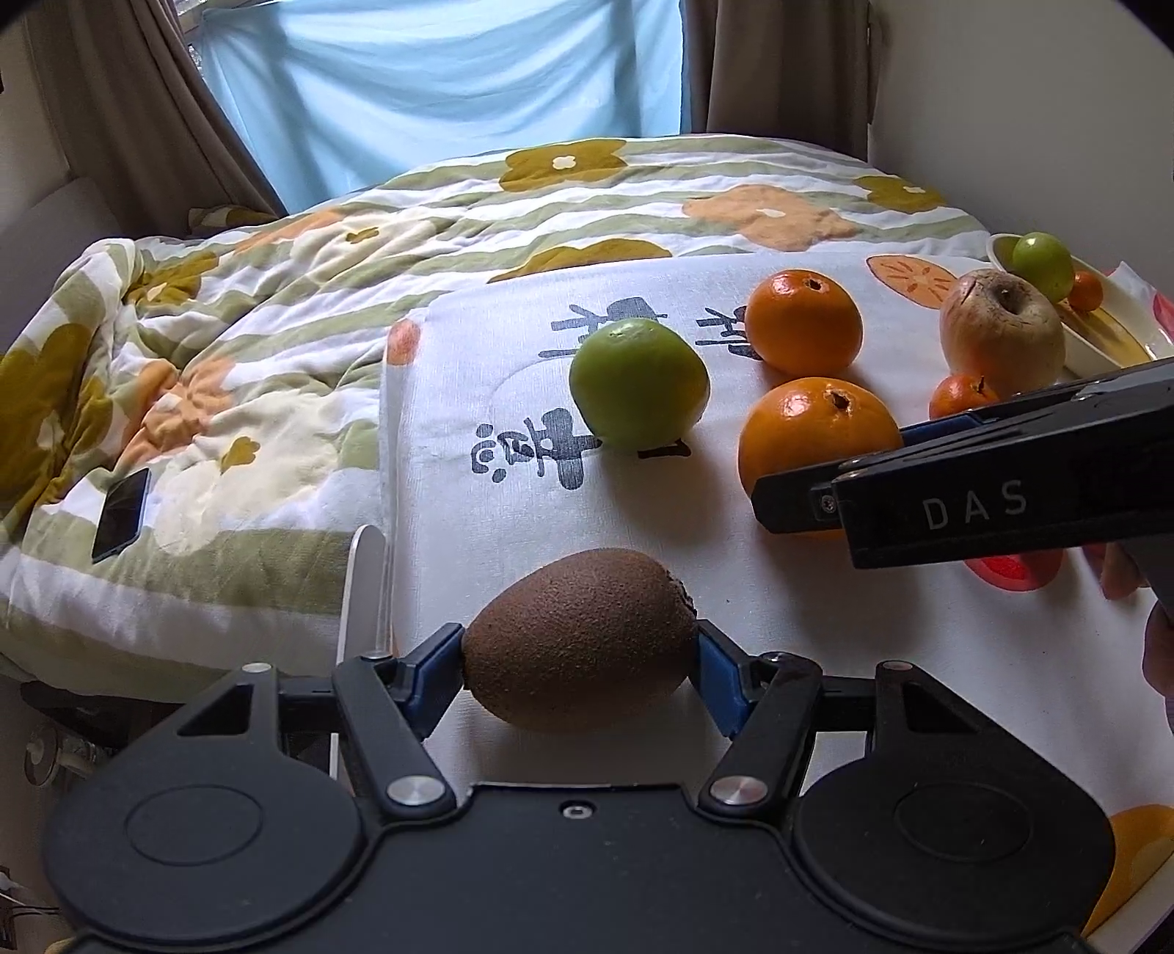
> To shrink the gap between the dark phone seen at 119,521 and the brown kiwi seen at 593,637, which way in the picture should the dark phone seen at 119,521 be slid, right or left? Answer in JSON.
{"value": "right"}
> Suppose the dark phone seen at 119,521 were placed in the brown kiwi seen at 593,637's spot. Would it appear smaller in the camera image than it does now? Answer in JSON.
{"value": "no"}
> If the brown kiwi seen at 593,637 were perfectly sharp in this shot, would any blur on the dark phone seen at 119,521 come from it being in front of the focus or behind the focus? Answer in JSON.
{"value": "behind the focus"}
